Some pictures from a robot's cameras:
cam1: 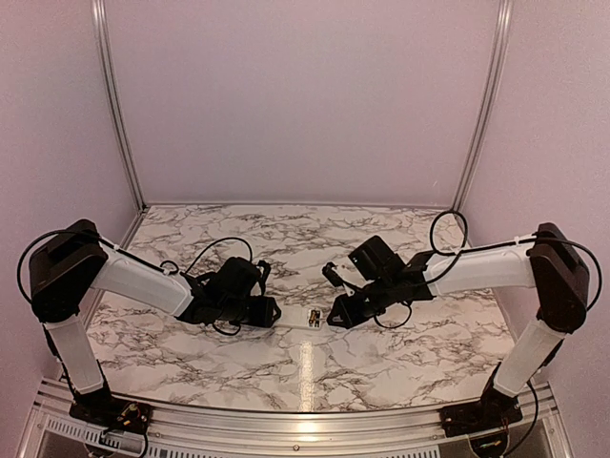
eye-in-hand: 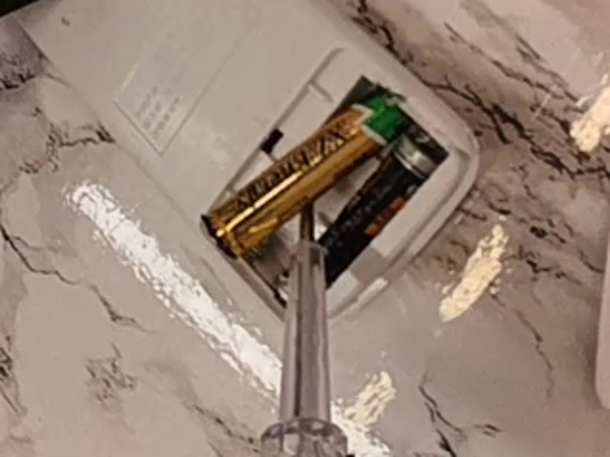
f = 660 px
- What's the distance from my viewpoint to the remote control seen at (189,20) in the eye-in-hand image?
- Close to 0.129 meters.
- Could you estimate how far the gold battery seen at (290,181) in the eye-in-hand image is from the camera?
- I'd say 0.123 meters.
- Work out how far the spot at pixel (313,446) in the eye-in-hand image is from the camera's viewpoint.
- 0.093 meters or so.
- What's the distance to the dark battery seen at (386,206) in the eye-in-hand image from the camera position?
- I'd estimate 0.121 meters.
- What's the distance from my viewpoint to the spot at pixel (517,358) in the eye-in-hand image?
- Maybe 0.130 meters.
